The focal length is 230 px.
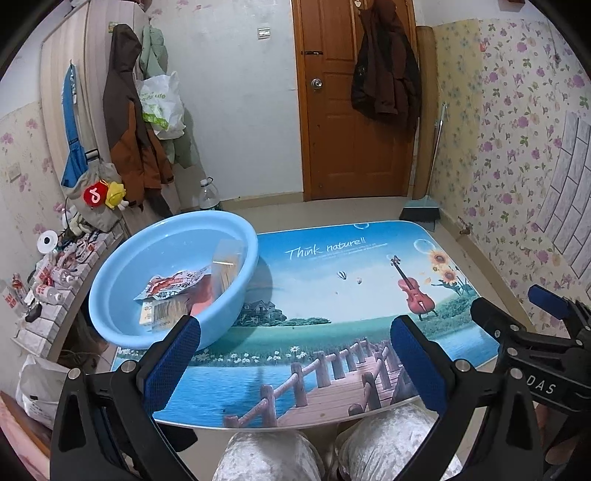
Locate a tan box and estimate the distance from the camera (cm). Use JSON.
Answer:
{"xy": [225, 265], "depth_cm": 24.5}

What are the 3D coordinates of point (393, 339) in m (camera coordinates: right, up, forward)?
(0.050, -0.045, 0.102)

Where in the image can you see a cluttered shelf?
(55, 281)

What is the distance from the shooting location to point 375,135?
146.6 centimetres

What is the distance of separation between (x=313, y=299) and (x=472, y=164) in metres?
1.42

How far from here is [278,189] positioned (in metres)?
1.71

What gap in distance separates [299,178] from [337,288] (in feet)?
4.80

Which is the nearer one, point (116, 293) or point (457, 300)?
point (116, 293)

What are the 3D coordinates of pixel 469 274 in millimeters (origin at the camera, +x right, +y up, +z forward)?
(1020, -137, 1039)

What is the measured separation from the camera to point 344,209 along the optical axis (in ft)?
5.40

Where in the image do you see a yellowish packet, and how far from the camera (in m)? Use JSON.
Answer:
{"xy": [163, 315], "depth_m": 0.249}

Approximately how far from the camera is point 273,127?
1.41 m

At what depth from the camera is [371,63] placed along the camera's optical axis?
0.98 m

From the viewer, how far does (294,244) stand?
1.427 feet

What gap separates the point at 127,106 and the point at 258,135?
94.1cm

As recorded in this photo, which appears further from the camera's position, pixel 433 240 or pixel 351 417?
pixel 433 240

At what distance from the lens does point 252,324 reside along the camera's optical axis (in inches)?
11.59

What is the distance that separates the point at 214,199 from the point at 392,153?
1.42 metres

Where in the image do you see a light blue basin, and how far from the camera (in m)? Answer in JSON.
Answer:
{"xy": [166, 249], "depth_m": 0.356}

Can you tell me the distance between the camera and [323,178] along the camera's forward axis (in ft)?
5.46
